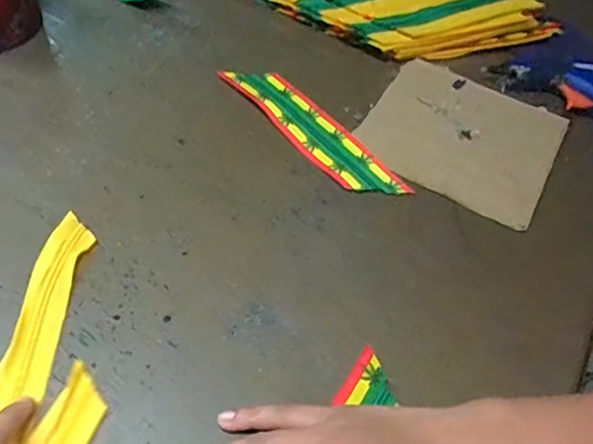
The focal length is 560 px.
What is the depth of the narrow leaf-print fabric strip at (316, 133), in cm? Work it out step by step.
Endpoints: (219, 73), (413, 192)
Real size ≈ 19.2 cm
Size in pixels = sqrt((413 - 219)^2 + (192 - 73)^2) = 228 px
Distance from the camera = focal length * real size / size in pixels = 560 * 19.2 / 228 = 47.2 cm
